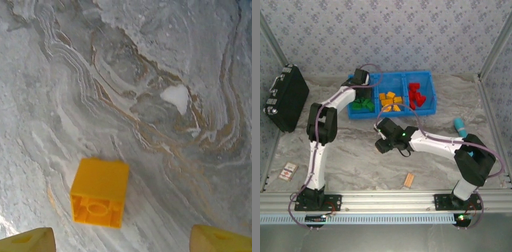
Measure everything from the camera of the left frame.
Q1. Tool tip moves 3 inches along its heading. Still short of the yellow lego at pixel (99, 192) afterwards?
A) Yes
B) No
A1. B)

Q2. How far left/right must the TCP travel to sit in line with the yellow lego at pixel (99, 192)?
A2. Left: 1.3 centimetres.

